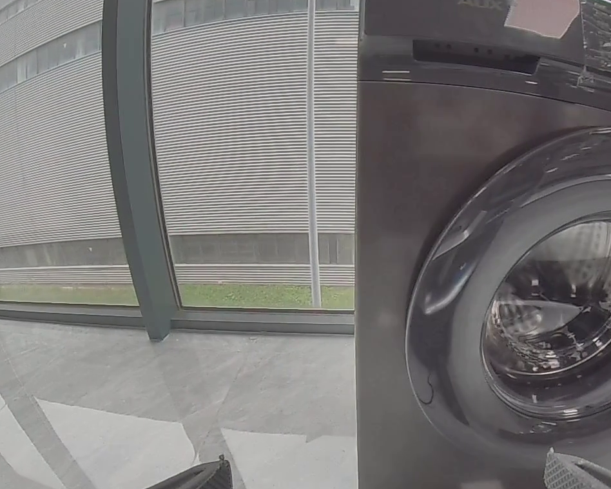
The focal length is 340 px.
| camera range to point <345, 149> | 1.041 m. |
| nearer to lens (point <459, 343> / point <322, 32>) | Point <459, 343>. |
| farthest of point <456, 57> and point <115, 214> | Point <115, 214>. |
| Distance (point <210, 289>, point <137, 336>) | 0.351 m. |
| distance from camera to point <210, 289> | 1.297 m. |
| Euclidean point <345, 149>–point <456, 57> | 0.781 m. |
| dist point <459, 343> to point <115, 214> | 1.314 m. |
